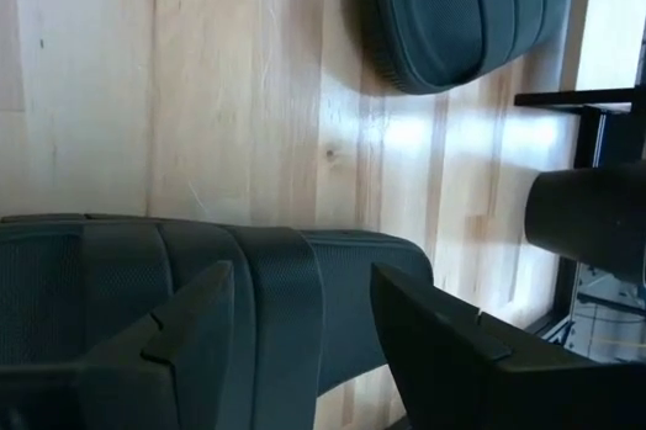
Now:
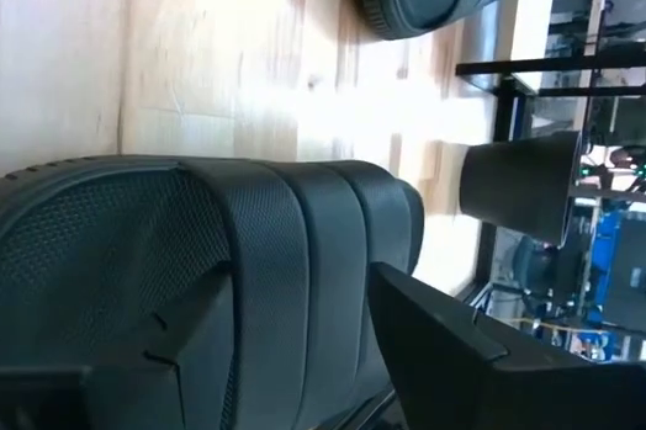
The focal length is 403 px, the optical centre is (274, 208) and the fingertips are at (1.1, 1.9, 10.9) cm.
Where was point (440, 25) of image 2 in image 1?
[472, 78]
